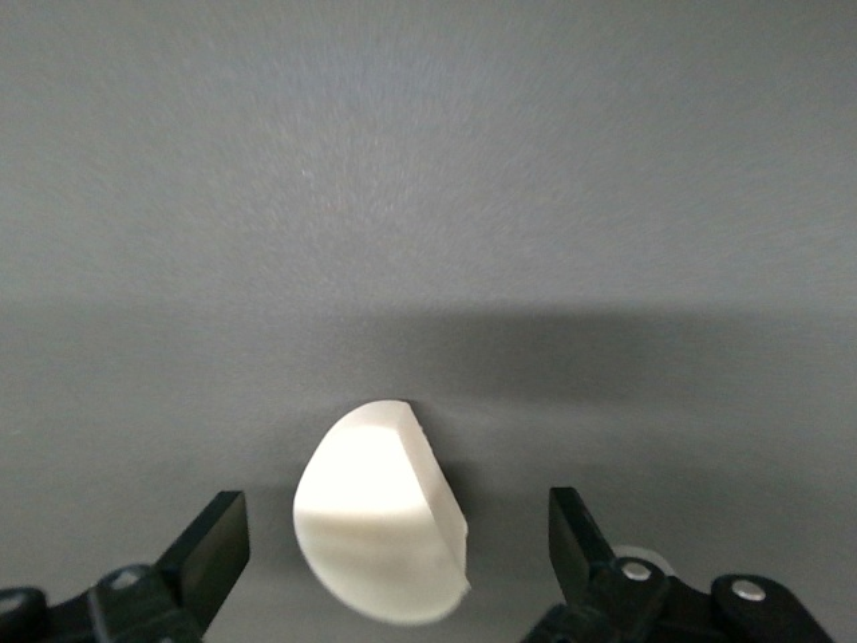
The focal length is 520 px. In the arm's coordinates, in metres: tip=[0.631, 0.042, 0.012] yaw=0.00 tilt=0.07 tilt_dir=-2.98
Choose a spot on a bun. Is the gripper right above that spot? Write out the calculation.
Bun: pixel (379, 529)
Spot straight below the gripper: (400, 523)
Error right in the image ≈ -0.003 m
Error up in the image ≈ 0.009 m
Image right, in the arm's axes = (cos(yaw), sin(yaw)) = (cos(0.00), sin(0.00)) = (1.000, 0.000)
Image up, in the arm's axes = (-sin(yaw), cos(yaw)) = (0.000, 1.000)
Move = error right · image right + error up · image up = -0.003 · (1.000, 0.000) + 0.009 · (0.000, 1.000) = (-0.003, 0.009) m
New position = tip + move = (0.631, 0.042) + (-0.003, 0.009) = (0.628, 0.051) m
Distance to move = √((-0.003)² + 0.009²) = 0.009 m
Lined up (within 0.02 m)? 0.009 < 0.02, so yes
